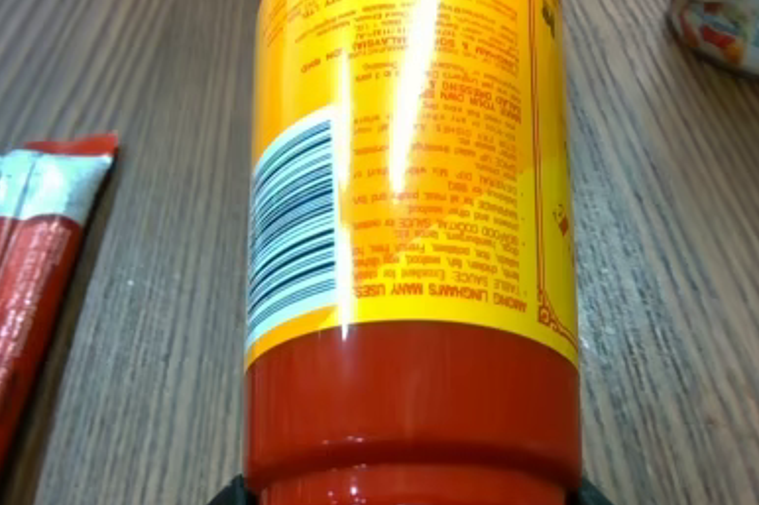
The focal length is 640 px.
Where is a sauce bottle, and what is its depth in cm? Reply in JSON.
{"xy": [413, 431], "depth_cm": 6.8}
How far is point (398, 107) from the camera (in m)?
0.082
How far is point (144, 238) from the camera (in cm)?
14.9
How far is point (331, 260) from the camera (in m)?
0.077
